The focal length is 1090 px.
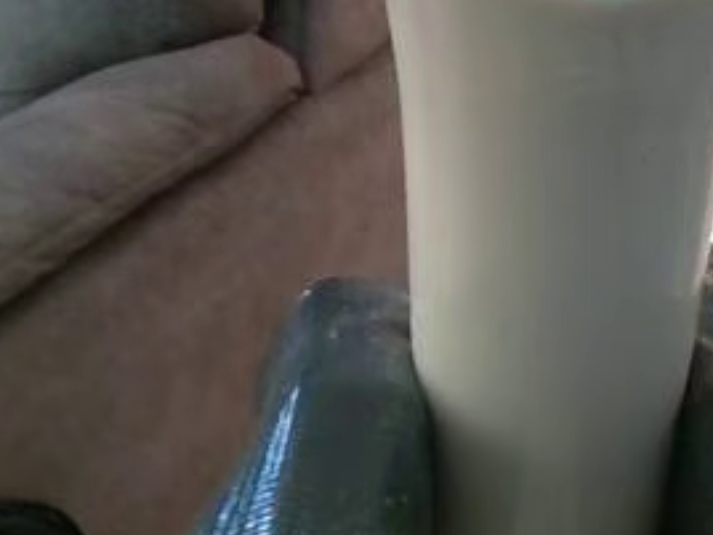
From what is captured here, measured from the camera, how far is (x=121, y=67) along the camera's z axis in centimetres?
95.5

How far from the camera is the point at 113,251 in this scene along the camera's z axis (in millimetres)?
873

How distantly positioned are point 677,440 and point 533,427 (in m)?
0.015

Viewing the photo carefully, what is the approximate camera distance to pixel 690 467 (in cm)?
7.7

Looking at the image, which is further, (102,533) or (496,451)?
(102,533)

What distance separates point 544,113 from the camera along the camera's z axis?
0.062 meters

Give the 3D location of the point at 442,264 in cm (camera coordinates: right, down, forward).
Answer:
(0.6, 0.0, 7.1)

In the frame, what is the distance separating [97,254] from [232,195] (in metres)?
0.133

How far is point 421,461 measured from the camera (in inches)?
2.82

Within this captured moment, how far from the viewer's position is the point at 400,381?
0.249 feet

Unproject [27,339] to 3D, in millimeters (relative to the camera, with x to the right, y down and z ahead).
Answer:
(-246, 54, 842)

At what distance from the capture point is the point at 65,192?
33.60 inches

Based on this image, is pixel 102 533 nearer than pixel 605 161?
No

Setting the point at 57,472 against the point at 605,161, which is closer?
the point at 605,161

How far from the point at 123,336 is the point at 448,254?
0.839 metres

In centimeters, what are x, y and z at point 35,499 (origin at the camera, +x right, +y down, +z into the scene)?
(-24.2, 17.6, 84.8)

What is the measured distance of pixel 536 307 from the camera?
6.8cm

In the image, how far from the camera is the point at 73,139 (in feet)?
2.873

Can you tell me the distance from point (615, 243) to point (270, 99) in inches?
36.07

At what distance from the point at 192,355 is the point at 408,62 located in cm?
88.2
